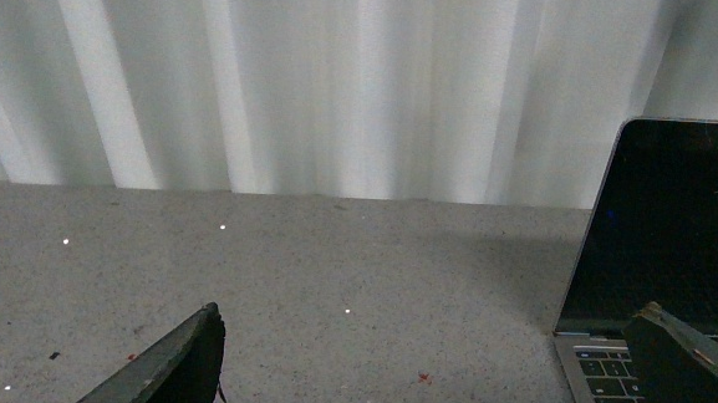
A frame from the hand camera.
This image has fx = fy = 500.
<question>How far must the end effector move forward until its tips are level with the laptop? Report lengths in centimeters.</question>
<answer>23.7cm</answer>
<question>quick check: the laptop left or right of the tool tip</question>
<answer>right</answer>
